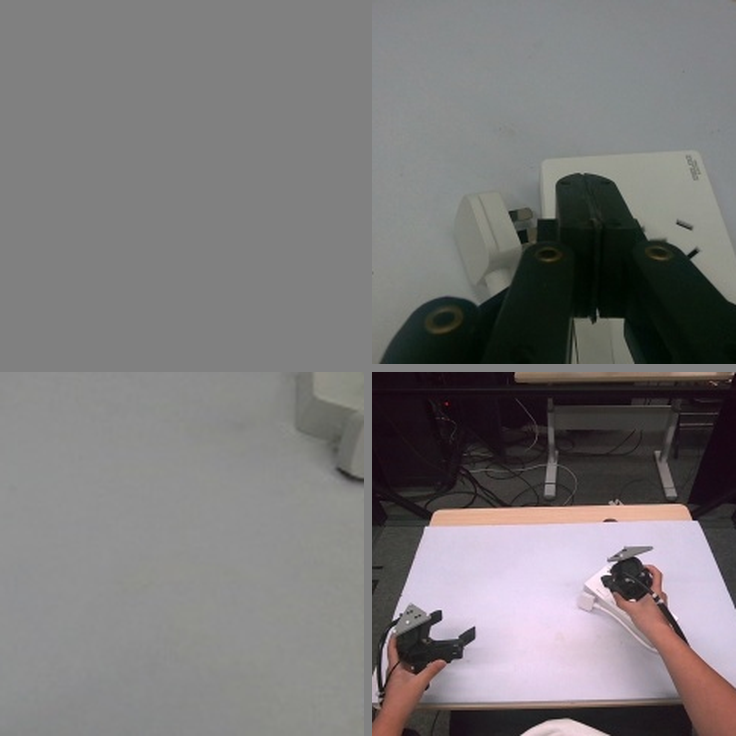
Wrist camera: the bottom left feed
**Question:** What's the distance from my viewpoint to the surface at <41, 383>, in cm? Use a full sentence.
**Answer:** Along the camera's viewing axis, the surface at <41, 383> is 31.9 cm out.

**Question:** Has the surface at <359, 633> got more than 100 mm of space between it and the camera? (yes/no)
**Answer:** Yes

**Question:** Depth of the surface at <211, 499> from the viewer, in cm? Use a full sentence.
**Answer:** The surface at <211, 499> sits 28.5 cm from the camera.

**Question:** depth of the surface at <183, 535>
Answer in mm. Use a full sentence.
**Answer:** From the lens, the surface at <183, 535> is about 257 mm away.

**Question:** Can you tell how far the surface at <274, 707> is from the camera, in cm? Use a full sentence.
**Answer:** The estimated depth of the surface at <274, 707> from the camera is 20.3 cm.

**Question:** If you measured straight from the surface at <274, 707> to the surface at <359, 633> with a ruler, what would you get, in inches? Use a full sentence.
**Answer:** Measured point to point, the surface at <274, 707> and the surface at <359, 633> are 2.5 in apart.

